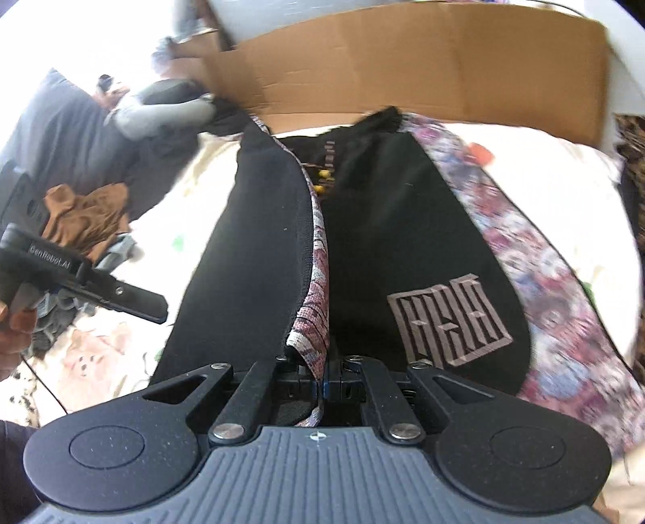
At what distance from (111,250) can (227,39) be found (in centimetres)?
59.4

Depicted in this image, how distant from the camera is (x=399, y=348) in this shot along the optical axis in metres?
0.236

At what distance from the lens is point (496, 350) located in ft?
0.668

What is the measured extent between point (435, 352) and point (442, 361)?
10 millimetres

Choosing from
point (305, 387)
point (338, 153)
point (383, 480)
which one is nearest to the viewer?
point (383, 480)

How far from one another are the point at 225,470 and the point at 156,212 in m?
0.611

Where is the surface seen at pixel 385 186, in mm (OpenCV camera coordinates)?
(82, -106, 351)

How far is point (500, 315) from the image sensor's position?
0.220 meters

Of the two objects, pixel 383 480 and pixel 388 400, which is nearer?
pixel 383 480

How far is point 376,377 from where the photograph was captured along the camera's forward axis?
8.5cm

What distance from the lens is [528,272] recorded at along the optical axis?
0.232m

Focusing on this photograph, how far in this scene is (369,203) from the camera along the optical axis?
1.127ft

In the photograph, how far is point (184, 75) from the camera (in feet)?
2.247

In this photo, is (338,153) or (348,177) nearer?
(348,177)

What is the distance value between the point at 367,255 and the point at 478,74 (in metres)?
0.348

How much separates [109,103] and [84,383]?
753mm

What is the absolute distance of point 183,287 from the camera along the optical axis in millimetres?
398

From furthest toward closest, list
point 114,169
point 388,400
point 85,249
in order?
point 114,169
point 85,249
point 388,400

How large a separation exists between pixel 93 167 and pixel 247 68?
477 mm

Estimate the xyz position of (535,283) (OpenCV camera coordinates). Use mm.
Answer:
(200, 10, 223)

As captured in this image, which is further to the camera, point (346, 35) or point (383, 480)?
point (346, 35)

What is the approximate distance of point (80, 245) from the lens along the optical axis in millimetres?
498

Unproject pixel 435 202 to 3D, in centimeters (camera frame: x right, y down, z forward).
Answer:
(13.2, -7.9, 31.5)
